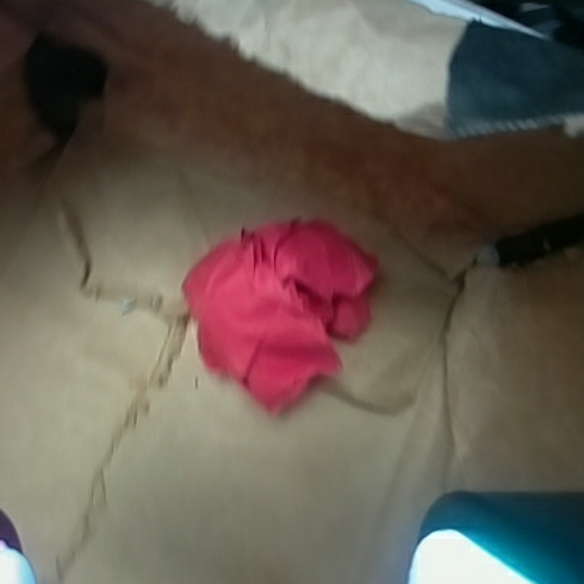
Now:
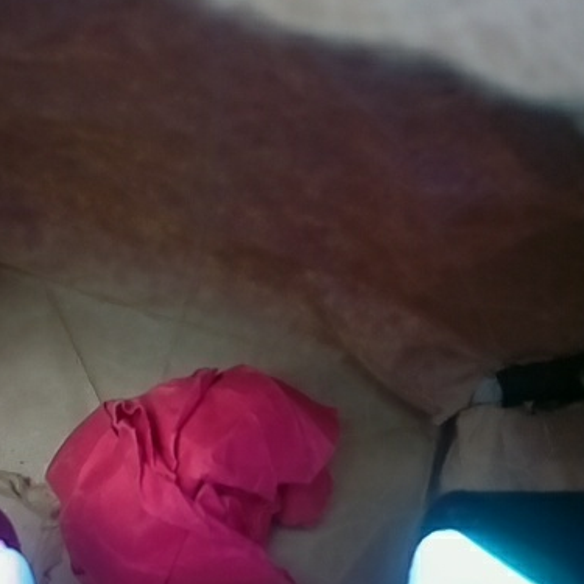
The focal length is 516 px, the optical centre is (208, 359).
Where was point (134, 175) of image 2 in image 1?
[254, 84]
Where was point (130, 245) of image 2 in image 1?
[241, 136]
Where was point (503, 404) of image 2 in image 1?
[499, 265]
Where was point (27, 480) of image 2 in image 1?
[160, 299]
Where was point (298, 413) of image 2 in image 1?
[351, 252]
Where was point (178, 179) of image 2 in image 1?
[285, 89]
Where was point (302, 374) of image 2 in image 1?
[358, 240]
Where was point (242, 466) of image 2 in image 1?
[313, 274]
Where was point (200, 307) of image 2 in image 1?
[287, 186]
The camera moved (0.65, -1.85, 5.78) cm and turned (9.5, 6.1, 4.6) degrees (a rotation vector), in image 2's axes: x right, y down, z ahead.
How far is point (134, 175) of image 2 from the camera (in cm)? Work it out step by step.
Same point in image 1: (254, 84)
Lens distortion: small
Corrected for the turn = (254, 84) rotated by (-9.5, -6.1, -4.6) degrees = (180, 186)
Parallax in x = 180 - 134 = 46 px
Pixels from centre = 180 - 208 = -28 px
Depth = (focal length * move right - pixels from centre * move ahead) / parallax = (516 * 0.65 - (-28) * 5.78) / 46 = (335.4 - (-161.84)) / 46 = 497.24 / 46 = 10.8 cm
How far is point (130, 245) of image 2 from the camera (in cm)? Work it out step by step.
Same point in image 1: (241, 136)
Lens distortion: small
Corrected for the turn = (241, 136) rotated by (-9.5, -6.1, -4.6) degrees = (172, 232)
Parallax in x = 172 - 130 = 42 px
Pixels from centre = 172 - 208 = -36 px
Depth = (focal length * move right - pixels from centre * move ahead) / parallax = (516 * 0.65 - (-36) * 5.78) / 42 = (335.4 - (-208.08)) / 42 = 543.48 / 42 = 12.9 cm
